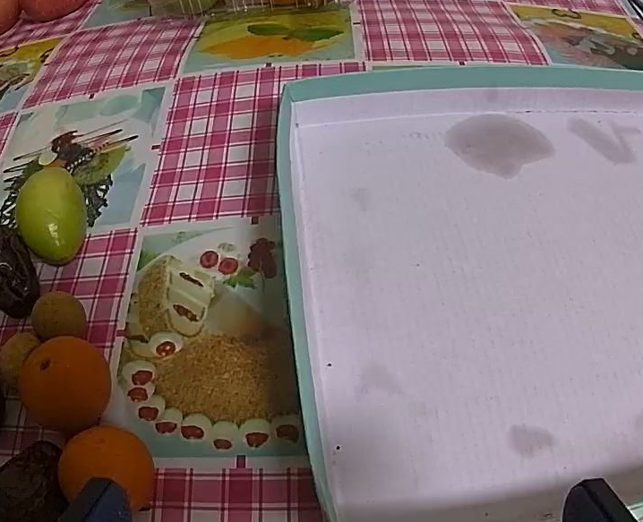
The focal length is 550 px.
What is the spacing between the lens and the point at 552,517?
0.172 meters

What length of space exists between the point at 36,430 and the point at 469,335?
0.190 meters

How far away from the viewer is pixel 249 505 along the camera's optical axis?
186mm

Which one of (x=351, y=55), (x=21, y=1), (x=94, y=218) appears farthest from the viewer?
(x=21, y=1)

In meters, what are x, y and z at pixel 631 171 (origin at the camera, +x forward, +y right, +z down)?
(0.271, 0.172, -0.055)

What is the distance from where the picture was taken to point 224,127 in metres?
0.313

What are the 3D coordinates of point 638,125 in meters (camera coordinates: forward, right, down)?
(0.296, 0.196, -0.090)

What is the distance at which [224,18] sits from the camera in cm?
40.4

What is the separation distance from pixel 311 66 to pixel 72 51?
21.0 cm

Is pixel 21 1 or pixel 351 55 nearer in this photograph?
pixel 351 55

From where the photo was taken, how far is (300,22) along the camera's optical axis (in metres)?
0.386

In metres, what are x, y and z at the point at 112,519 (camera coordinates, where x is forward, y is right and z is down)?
(0.093, -0.041, 0.049)

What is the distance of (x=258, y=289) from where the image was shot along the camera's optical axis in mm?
244

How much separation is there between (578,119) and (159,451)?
28.9 centimetres

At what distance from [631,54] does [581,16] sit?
75 millimetres

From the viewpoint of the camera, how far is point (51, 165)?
31.2cm

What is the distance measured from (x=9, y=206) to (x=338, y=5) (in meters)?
0.281

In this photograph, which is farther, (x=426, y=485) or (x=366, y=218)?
(x=366, y=218)

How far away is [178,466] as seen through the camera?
196 mm

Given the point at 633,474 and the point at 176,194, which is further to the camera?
the point at 176,194

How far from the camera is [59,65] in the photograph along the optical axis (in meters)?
0.381

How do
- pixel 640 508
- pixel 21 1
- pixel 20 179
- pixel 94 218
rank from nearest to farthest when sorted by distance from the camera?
pixel 640 508 < pixel 94 218 < pixel 20 179 < pixel 21 1

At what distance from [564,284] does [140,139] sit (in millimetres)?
249
